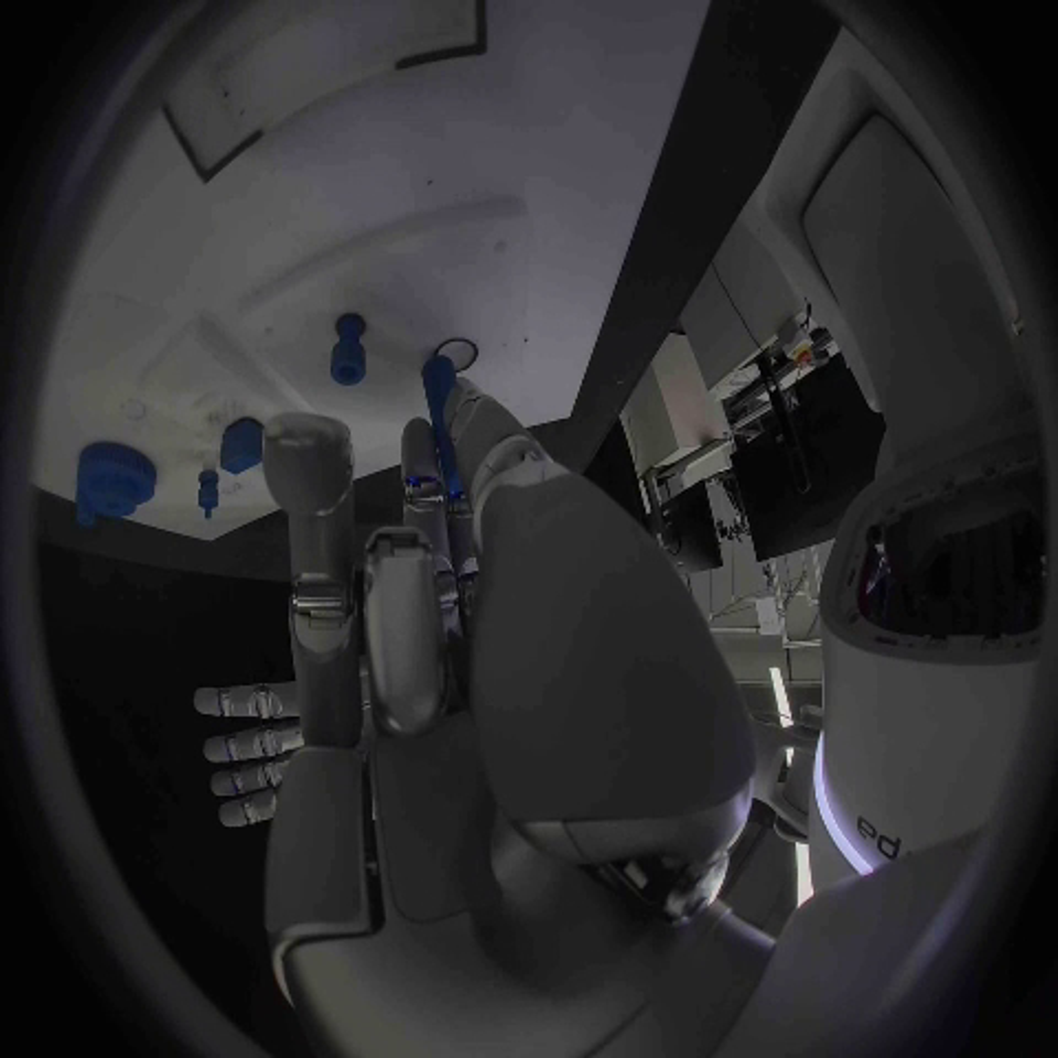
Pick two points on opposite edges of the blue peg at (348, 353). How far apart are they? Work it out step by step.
Real span ~ 2.4 cm
Opposite edges: (348, 314), (348, 386)
Span in pixels = 386 - 314 = 72 px
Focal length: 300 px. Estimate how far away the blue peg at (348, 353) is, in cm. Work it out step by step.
Distance from the camera = focal length * real span / span in pixels = 300 * 2.4 / 72 = 10.0 cm
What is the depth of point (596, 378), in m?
0.207
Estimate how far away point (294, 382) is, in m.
0.108
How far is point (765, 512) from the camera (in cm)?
83.0
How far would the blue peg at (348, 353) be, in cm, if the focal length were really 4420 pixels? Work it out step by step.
Distance from the camera = focal length * real span / span in pixels = 4420 * 2.4 / 72 = 147.3 cm
